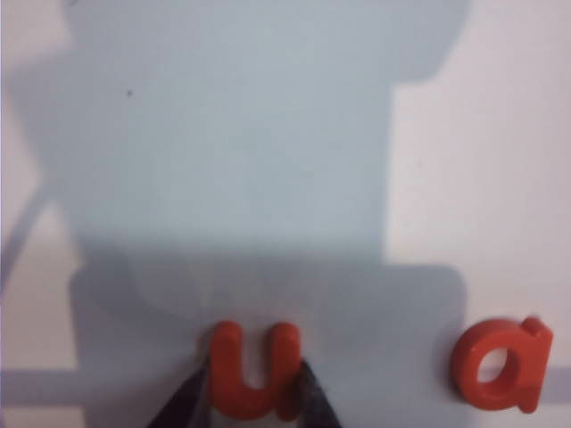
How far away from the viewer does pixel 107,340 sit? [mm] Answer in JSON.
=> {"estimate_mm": 97}
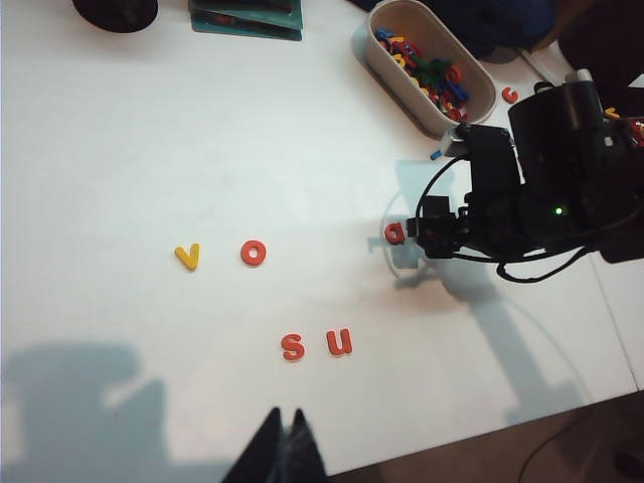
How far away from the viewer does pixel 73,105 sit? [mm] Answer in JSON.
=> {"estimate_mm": 437}
